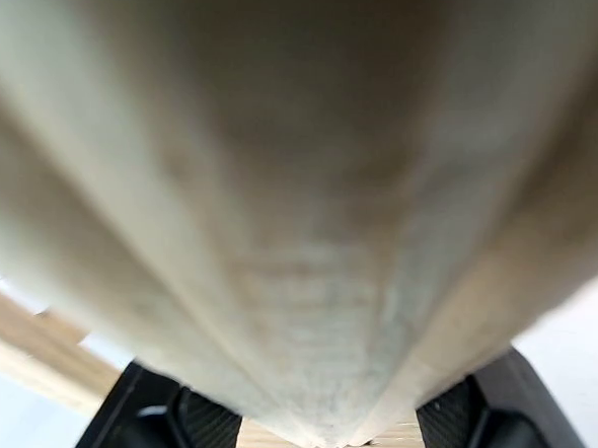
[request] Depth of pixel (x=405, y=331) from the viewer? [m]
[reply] It's roughly 0.054 meters from the lens.
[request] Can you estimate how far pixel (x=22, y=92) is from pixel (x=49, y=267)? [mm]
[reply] 29 millimeters or so.
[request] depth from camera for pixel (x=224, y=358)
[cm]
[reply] I'd say 6.0 centimeters.
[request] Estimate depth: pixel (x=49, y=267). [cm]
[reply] That's 5.8 centimeters.
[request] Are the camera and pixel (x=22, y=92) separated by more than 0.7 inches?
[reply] yes
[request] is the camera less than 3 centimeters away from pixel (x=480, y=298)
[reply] no
